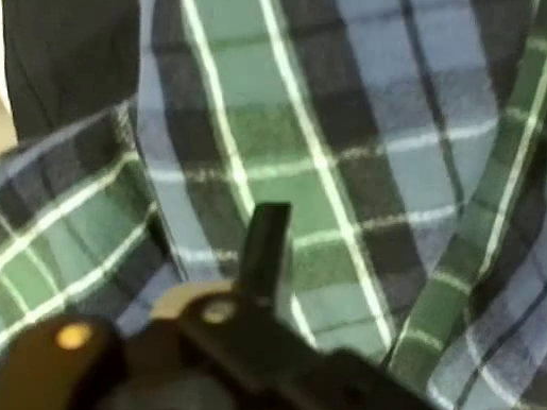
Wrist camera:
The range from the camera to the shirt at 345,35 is 244 mm.
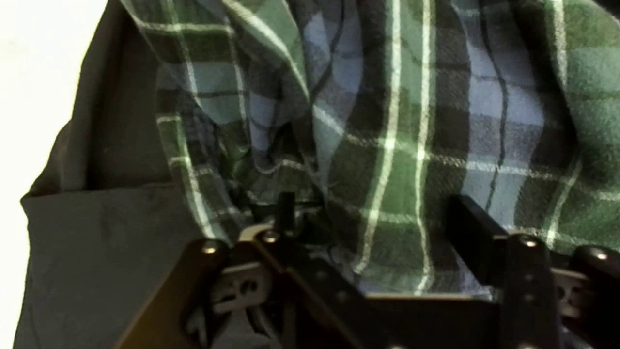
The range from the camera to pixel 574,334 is 111 mm.
